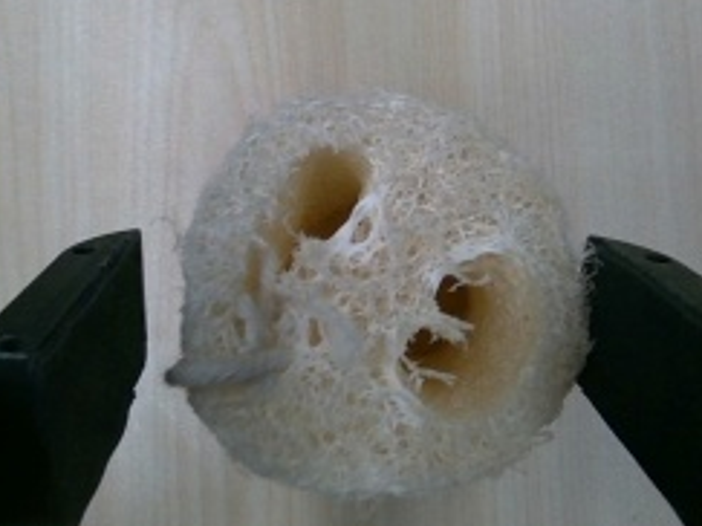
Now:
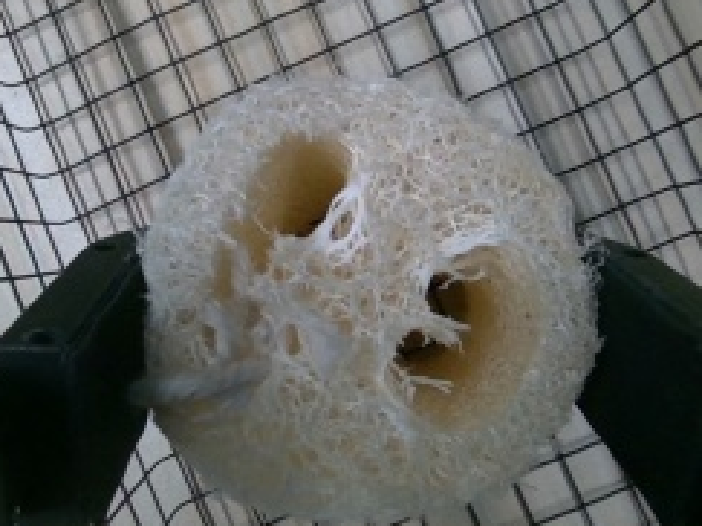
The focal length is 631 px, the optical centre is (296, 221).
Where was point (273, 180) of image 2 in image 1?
moved
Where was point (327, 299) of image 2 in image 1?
moved
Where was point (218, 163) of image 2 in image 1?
moved
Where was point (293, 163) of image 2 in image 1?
moved
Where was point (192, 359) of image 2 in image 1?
moved
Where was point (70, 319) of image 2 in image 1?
on the gripper
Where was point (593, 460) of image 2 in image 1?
out of view
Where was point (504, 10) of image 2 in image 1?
out of view
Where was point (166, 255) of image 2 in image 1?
moved
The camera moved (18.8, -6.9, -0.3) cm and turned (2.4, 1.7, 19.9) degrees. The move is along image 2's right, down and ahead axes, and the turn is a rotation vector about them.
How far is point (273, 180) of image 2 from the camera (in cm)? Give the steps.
Match in image 1: it moved, so can't triangulate
Estimated depth ≈ 7.3 cm
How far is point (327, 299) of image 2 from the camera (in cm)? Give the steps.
Match in image 1: it moved, so can't triangulate
Estimated depth ≈ 7.0 cm
